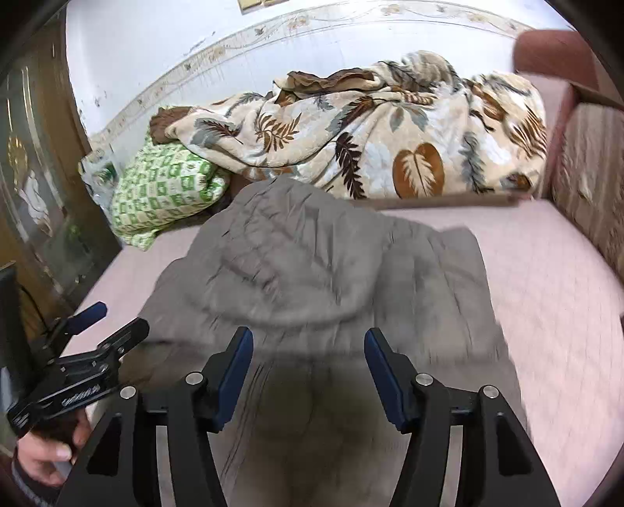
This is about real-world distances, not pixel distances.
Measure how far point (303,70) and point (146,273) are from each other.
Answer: Around 76.1 cm.
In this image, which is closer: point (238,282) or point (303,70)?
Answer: Point (238,282).
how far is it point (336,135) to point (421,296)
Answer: Around 38.5 cm.
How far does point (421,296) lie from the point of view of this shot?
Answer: Around 23.0 cm.
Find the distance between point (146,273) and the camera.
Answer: Around 52.5 cm.
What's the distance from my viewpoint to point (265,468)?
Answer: Around 15.1 cm.
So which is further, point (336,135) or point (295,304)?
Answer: Point (336,135).
